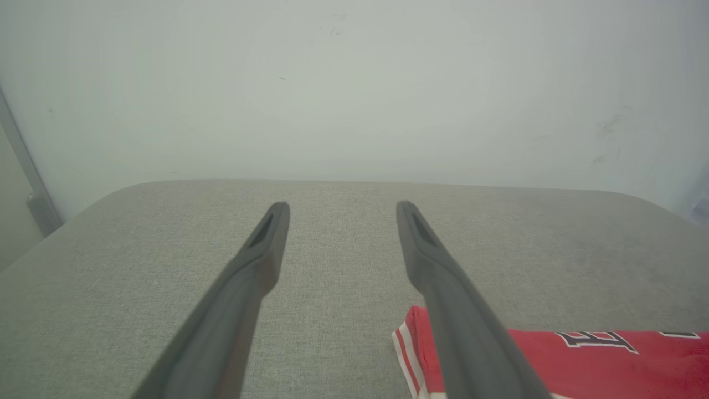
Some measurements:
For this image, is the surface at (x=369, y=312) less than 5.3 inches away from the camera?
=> No.
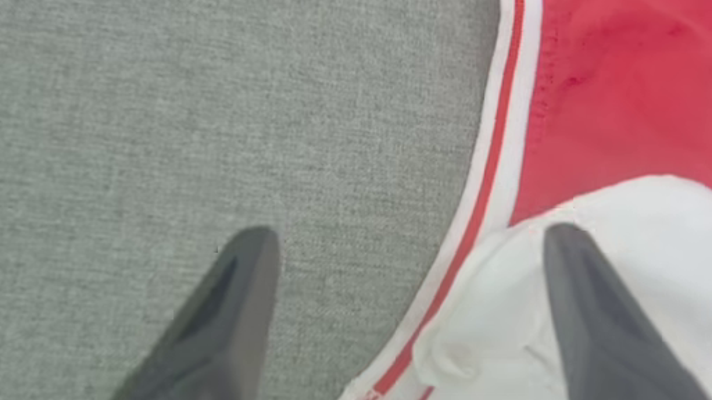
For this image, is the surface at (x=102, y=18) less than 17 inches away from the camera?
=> Yes.
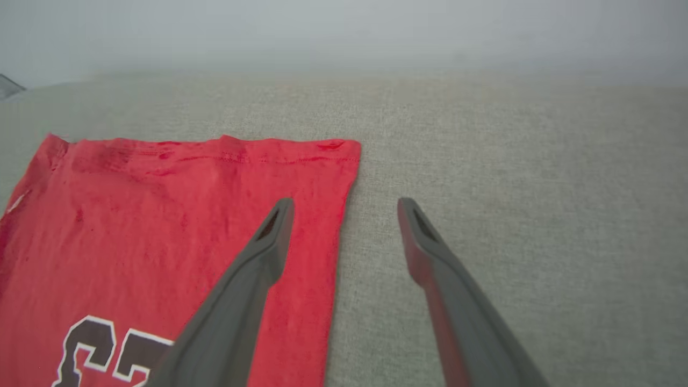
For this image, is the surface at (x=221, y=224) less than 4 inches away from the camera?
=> No.
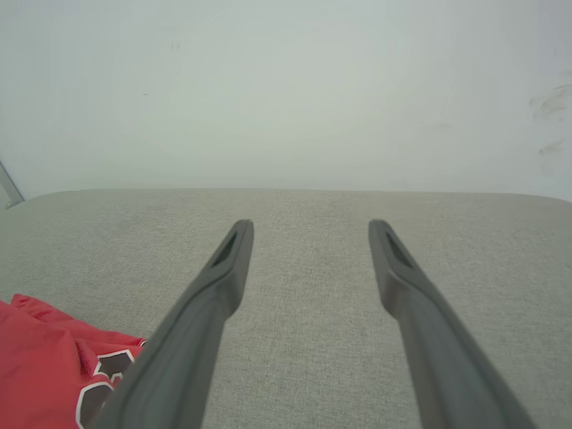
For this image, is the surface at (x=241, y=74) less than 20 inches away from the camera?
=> No.
